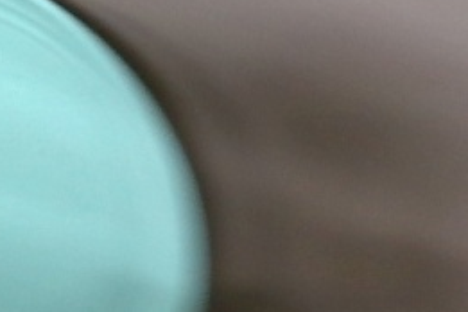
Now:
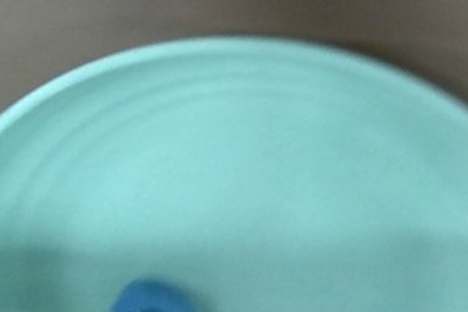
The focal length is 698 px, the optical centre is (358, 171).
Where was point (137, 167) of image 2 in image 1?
out of view
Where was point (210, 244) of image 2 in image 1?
out of view
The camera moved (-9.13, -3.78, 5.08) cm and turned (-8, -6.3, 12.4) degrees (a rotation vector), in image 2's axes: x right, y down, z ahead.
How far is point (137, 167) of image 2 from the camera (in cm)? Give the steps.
Same point in image 1: out of view, so can't triangulate
Depth ≈ 20.0 cm
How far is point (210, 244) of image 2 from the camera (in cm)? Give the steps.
Same point in image 1: out of view, so can't triangulate
Depth ≈ 21.1 cm
